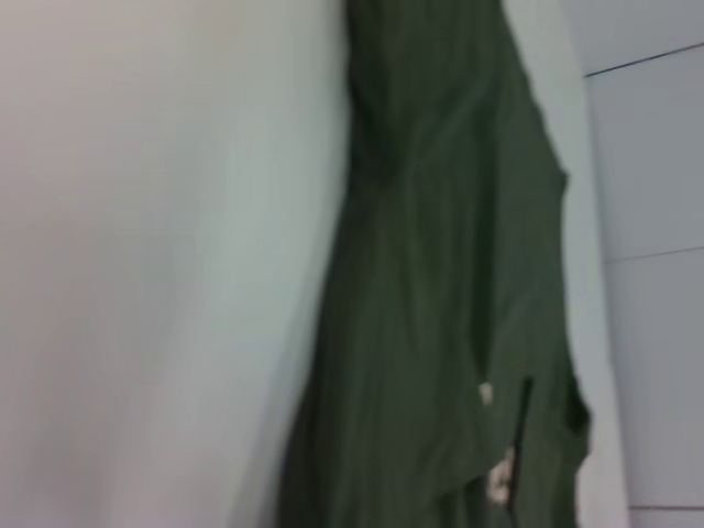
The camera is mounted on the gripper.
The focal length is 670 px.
closer one? the spot at column 304, row 221 / the spot at column 627, row 468 -> spot at column 304, row 221
Which is closer to where the photo was taken from, the spot at column 561, row 336 or the spot at column 564, row 95? -> spot at column 561, row 336
Estimate the real-world distance between the spot at column 15, row 178 and the spot at column 561, row 336. Use inches. Round it. -> 22
Give me the range from the camera to the spot at column 15, row 178. Use inches. Round it. -> 6
